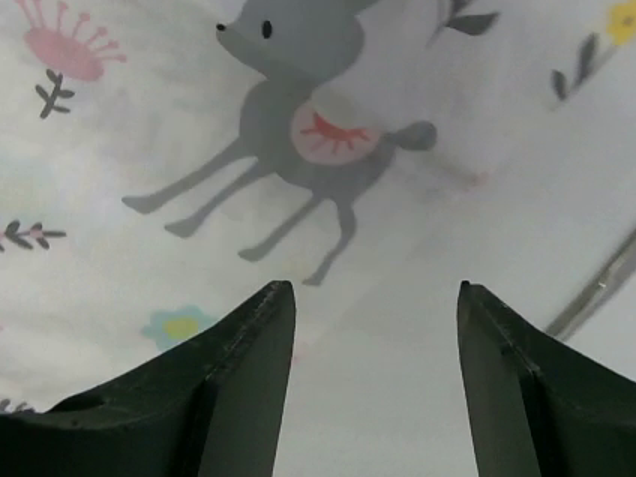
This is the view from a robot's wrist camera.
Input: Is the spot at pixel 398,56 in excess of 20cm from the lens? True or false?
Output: false
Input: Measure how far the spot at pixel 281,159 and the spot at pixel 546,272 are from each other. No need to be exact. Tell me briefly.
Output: approx 12cm
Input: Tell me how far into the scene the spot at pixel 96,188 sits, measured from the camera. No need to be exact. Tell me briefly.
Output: Estimated at 17cm.
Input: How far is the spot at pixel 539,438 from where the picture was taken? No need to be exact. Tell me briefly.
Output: It's roughly 7cm from the lens.
